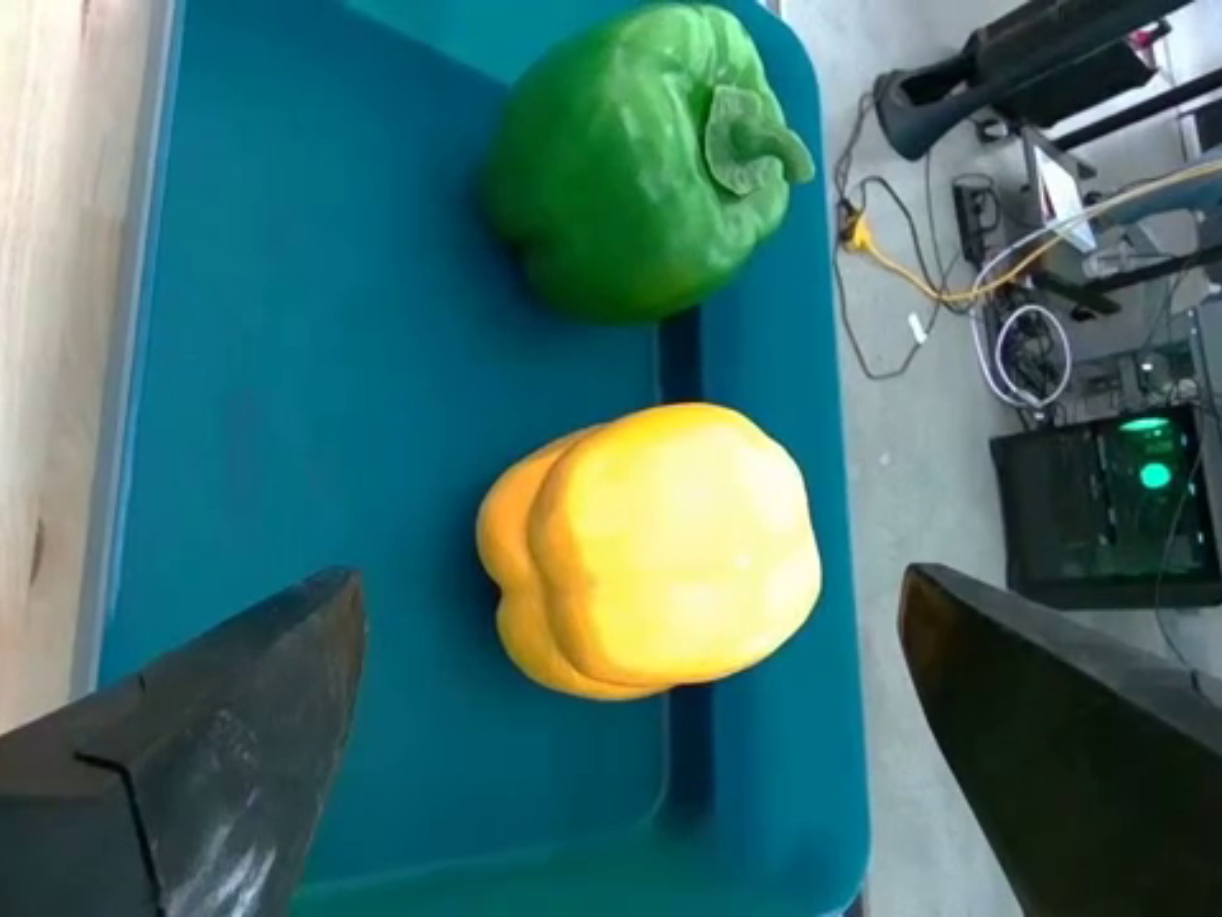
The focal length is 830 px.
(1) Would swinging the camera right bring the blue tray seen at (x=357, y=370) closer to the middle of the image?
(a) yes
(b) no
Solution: (b)
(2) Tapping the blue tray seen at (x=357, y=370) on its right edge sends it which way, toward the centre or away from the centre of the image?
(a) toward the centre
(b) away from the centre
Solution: (b)
